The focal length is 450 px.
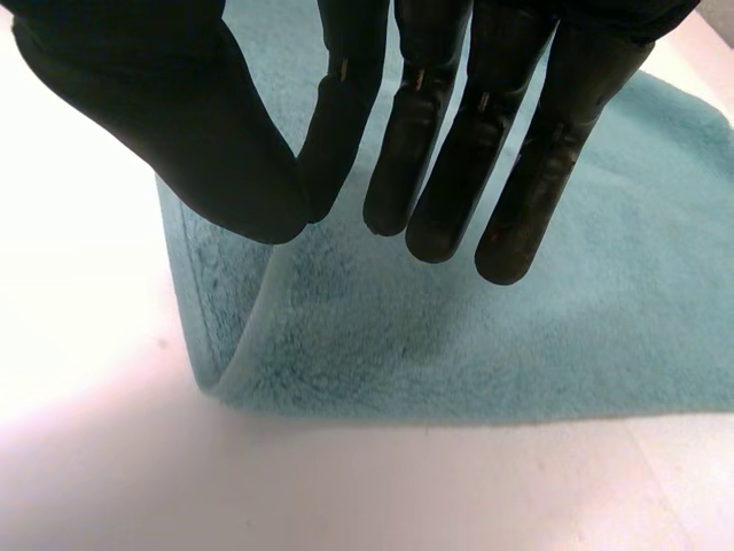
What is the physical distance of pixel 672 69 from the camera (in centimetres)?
49.4

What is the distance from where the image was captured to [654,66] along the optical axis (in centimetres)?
48.2

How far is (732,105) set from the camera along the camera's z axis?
1.625 feet

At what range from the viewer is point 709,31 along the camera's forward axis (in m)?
0.585
